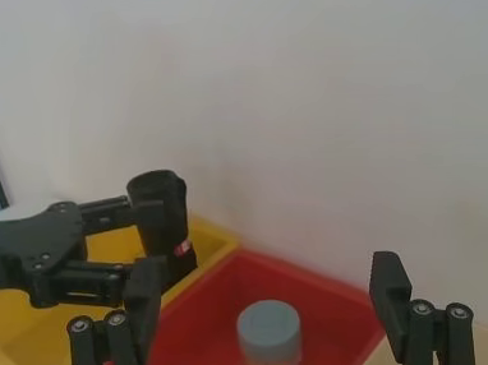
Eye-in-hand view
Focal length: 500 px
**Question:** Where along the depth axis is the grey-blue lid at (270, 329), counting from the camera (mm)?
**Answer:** 389 mm.

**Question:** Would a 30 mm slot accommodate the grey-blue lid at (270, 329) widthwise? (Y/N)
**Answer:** N.

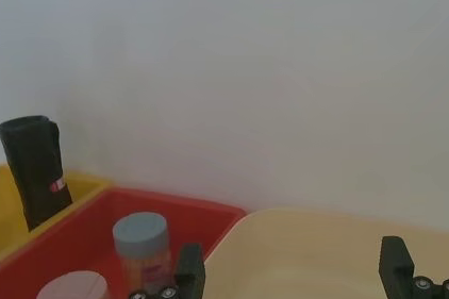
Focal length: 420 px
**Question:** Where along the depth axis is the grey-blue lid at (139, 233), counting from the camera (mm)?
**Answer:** 381 mm.

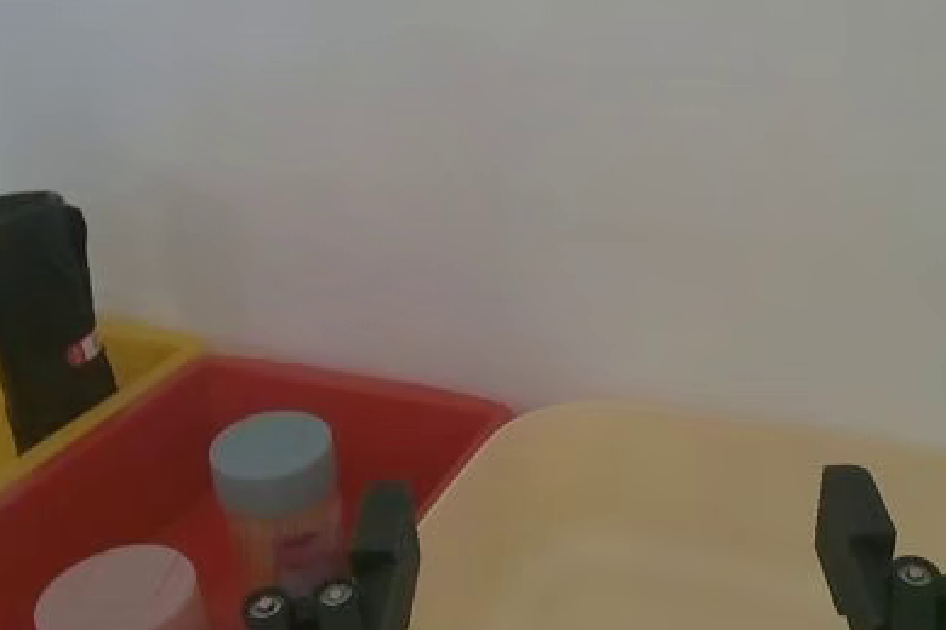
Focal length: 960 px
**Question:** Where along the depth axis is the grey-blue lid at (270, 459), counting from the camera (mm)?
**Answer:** 382 mm.

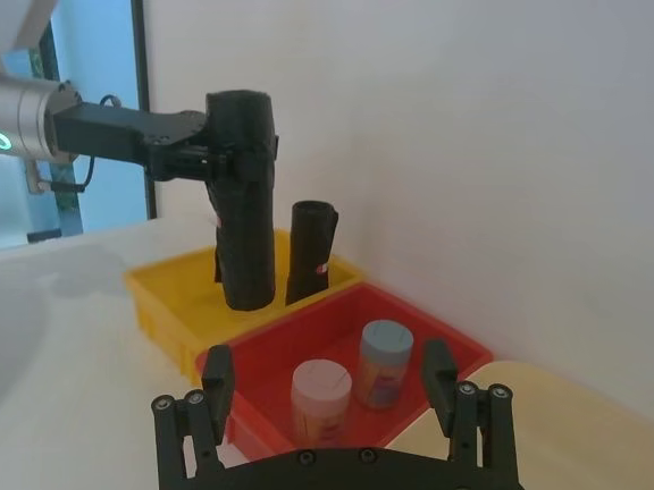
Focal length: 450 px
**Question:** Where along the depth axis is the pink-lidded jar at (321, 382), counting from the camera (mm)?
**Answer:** 367 mm.

